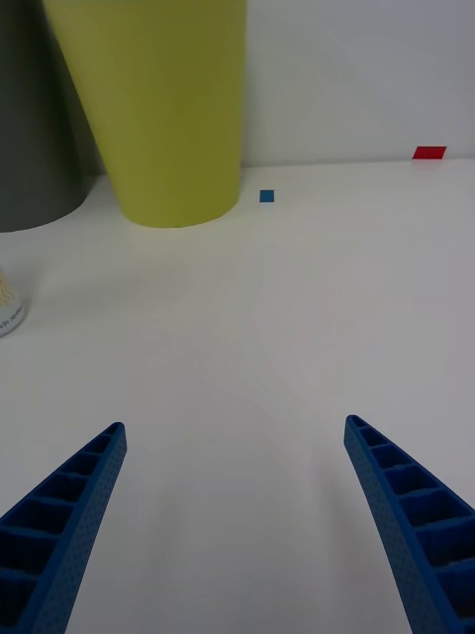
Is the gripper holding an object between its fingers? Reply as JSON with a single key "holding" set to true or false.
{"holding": false}

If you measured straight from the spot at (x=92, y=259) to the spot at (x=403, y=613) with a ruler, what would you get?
0.396 m

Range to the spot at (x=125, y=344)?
0.324 m

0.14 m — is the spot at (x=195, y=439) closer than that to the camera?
no

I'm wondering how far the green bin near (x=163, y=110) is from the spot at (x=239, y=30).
0.109 m

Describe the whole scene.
Two ribbed gripper fingers reach in over a mostly empty white surface. Toward the back left stand a dark gray container and a yellow-green one, and a small printed white object is cut off at the left edge. Near the back are a small blue square and a small red patch, in front of a pale wall.

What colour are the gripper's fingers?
Dark blue

